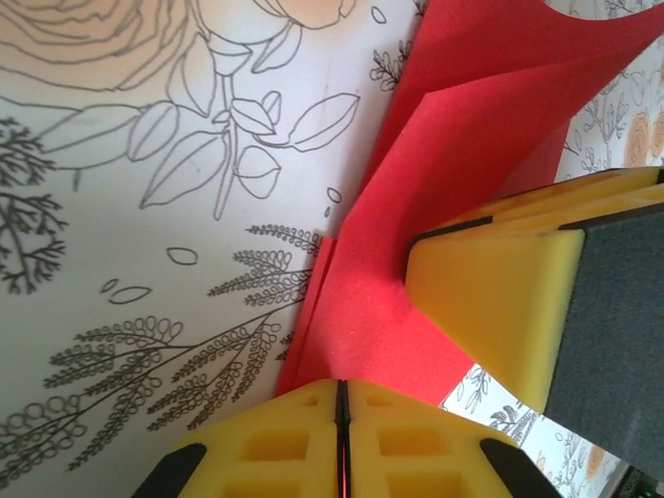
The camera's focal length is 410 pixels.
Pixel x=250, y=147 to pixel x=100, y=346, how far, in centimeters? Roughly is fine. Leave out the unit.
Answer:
4
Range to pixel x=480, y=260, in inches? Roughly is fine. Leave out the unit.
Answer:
3
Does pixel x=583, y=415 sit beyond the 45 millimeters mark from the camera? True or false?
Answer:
True.
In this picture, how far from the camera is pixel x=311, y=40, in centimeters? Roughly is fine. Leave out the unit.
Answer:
8
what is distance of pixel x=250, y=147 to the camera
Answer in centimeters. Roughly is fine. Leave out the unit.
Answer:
7
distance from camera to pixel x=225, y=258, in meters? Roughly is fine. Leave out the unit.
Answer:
0.07
